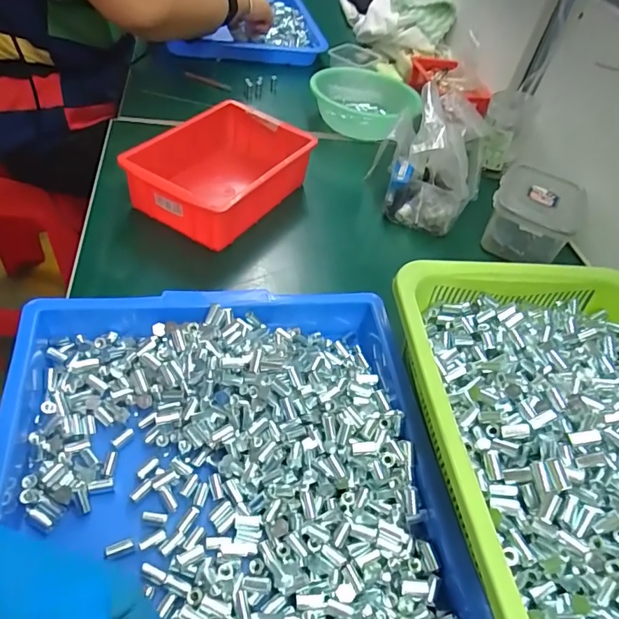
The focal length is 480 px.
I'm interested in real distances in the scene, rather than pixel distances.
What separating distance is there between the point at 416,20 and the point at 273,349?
31.99 inches

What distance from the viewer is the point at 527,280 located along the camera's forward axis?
414 millimetres

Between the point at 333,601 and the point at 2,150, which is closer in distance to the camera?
the point at 333,601

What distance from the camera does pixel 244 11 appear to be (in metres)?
0.77

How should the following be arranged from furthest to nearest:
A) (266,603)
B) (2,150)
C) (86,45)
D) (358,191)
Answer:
(2,150), (86,45), (358,191), (266,603)

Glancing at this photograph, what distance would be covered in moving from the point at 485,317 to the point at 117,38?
0.76 meters

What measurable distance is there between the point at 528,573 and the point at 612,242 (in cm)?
46.5

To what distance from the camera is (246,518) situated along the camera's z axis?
1.030ft

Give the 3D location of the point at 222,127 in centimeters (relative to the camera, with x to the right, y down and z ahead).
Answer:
(-10.8, -22.5, 59.2)

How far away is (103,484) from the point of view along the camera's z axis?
0.32m

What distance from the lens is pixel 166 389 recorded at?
13.95 inches

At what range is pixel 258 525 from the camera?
1.026 feet

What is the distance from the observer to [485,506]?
277mm

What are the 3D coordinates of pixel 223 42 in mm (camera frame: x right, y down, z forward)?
(-146, -450, 810)

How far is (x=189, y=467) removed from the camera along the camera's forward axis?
337 millimetres

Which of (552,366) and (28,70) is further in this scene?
(28,70)

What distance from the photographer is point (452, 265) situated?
1.318ft

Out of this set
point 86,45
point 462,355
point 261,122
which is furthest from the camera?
point 86,45

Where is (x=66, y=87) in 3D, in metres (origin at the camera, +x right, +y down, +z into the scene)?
(-0.414, -0.377, 0.811)

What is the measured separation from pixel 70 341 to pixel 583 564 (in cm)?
38.4

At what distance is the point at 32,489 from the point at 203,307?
0.568 feet

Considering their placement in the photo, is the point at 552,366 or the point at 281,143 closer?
the point at 552,366

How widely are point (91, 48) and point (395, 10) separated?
1.813ft
